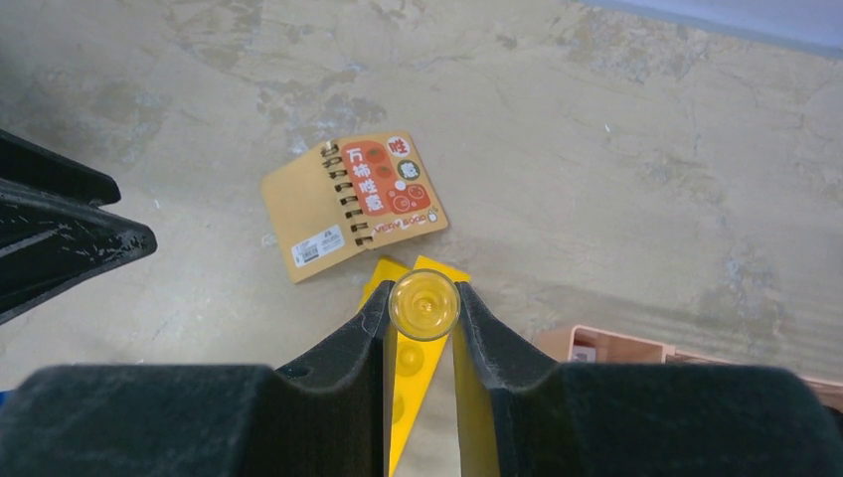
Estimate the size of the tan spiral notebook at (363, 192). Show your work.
Actual size ≈ 14.5 cm
Edge pixels: (274, 226), (425, 170)
Size in pixels = √((425 - 274)² + (226 - 170)²) = 161 px
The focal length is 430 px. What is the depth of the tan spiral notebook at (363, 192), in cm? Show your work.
Depth = focal length · actual size / size in pixels = 430 · 14.5 / 161 = 38.7 cm
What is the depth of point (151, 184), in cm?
39.6
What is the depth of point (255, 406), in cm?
3.9
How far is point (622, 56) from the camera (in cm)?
44.3
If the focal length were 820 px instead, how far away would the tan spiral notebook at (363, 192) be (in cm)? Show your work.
Depth = focal length · actual size / size in pixels = 820 · 14.5 / 161 = 73.9 cm
